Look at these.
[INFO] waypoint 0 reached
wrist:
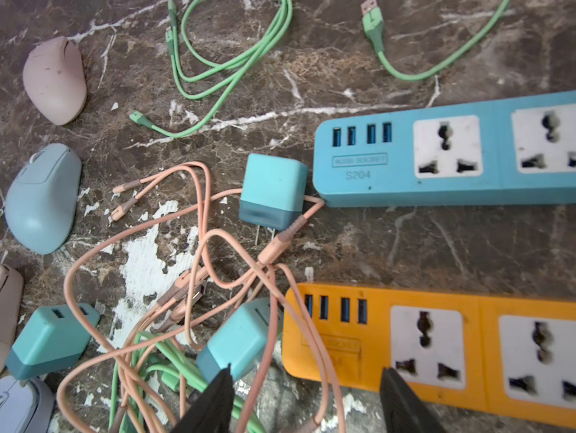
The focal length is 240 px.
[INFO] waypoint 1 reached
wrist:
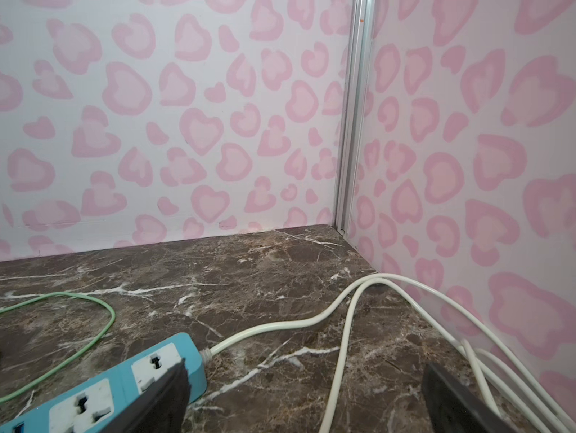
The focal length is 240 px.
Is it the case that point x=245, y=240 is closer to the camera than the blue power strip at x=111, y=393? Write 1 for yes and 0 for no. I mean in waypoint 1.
0
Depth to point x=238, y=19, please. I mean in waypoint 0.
0.251 metres
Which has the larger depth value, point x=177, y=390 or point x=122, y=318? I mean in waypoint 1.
Point x=122, y=318
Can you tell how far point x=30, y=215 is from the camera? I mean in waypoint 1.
0.432 metres
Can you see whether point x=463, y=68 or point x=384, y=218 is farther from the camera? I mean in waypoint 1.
Point x=384, y=218
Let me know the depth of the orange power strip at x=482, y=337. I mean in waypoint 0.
0.111 metres
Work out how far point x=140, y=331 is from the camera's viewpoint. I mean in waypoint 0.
0.186 metres
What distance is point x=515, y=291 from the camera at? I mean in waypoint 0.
0.133 metres
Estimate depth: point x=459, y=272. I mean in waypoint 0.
0.144 metres
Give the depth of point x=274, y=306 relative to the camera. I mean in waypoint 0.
0.136 metres
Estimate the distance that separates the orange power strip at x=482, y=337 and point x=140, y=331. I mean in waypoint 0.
0.218 metres
